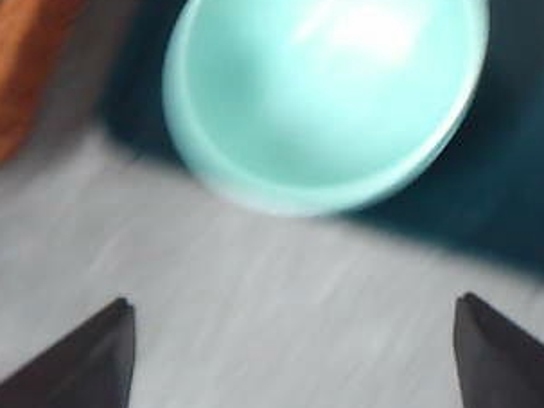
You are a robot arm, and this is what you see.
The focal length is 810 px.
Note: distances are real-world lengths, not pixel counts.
Length of the straight line joining the spot at x=279, y=133 and the spot at x=193, y=223?

6.0 centimeters

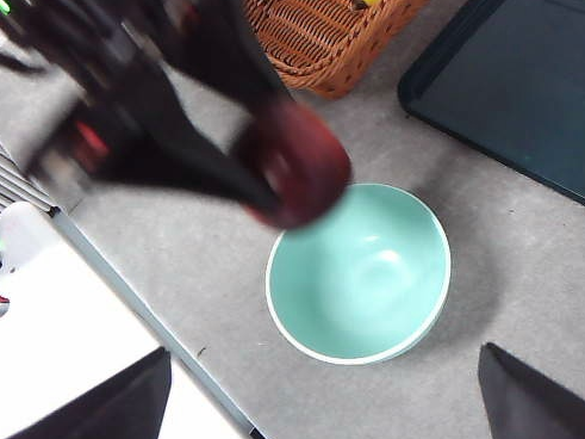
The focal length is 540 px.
Length of the straight line joining the basket at x=317, y=22 and the spot at x=195, y=316?

29.4 centimeters

